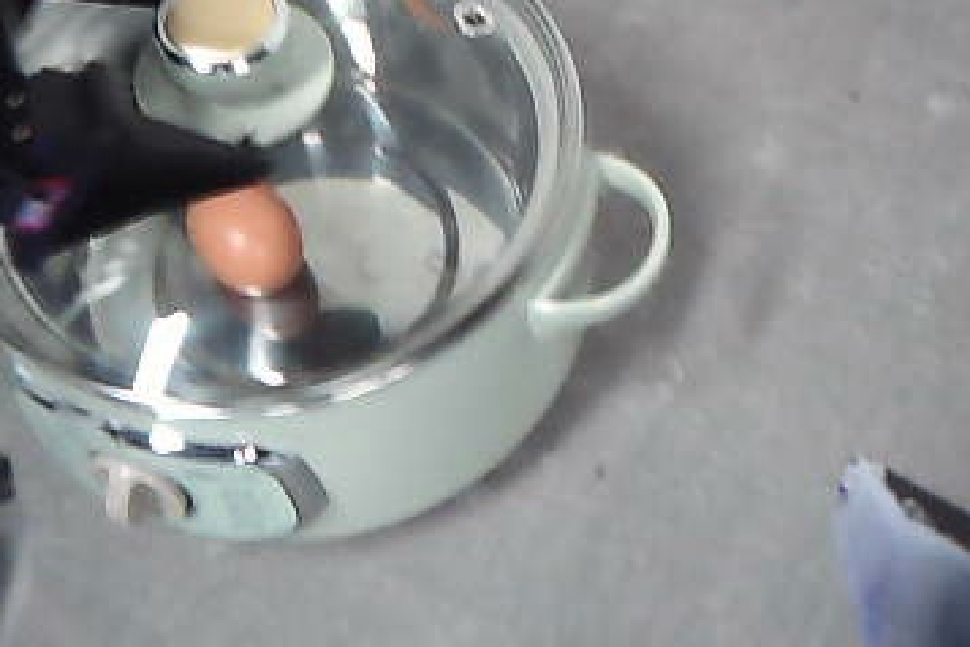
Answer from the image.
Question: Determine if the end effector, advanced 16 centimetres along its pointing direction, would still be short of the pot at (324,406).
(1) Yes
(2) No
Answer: (1)

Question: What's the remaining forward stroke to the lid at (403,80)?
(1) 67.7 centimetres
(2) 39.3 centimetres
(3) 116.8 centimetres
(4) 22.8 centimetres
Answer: (2)

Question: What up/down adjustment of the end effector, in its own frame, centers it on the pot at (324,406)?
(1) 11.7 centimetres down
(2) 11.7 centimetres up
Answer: (1)

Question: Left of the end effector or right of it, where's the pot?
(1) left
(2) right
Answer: (1)

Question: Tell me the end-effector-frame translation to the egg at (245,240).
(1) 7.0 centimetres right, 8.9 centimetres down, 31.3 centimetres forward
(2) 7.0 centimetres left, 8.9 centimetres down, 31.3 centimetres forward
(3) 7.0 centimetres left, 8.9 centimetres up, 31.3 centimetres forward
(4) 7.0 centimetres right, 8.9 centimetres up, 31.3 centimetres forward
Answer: (2)

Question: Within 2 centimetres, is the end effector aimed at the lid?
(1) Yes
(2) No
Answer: (2)

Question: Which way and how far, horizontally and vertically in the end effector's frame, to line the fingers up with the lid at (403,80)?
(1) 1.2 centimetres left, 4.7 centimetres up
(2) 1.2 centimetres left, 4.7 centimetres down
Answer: (2)

